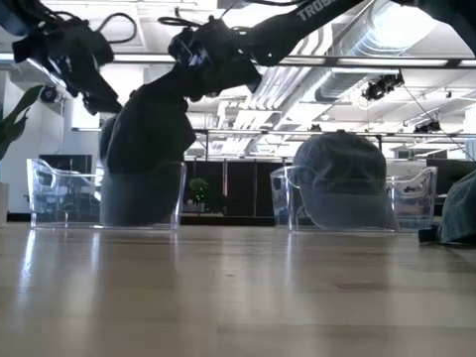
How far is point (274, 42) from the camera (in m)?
0.532
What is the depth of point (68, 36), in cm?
48.1
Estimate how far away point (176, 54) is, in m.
0.568
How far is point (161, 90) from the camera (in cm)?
51.1
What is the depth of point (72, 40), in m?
0.479
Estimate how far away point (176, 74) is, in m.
0.523
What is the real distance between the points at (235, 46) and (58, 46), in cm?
30.8
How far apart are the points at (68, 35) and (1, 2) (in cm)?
14.0
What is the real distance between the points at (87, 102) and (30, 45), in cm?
13.1
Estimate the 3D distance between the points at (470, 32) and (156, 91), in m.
0.437
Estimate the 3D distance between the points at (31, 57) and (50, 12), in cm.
8.3
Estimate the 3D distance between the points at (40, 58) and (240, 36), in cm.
34.6
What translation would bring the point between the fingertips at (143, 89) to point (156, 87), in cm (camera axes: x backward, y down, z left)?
0.2, -0.3, -2.1
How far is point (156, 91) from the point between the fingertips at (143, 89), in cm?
2.1
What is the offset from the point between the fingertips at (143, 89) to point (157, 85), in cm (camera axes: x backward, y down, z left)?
0.1, -0.6, -2.2
